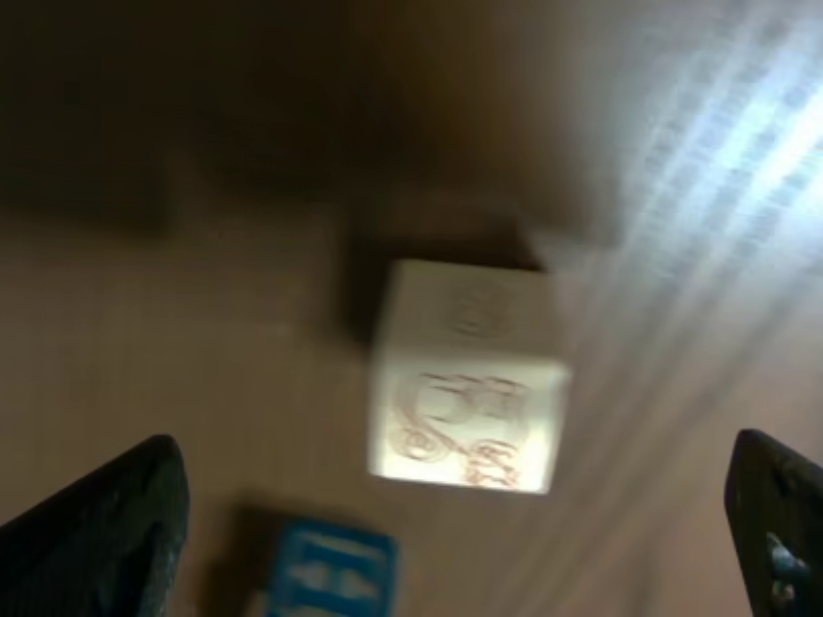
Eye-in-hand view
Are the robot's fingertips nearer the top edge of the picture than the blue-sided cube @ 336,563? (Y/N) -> Y
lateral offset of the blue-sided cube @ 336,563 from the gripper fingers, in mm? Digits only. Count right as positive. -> -26
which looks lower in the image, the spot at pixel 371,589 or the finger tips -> the spot at pixel 371,589
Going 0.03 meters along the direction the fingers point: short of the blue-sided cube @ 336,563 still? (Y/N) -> Y
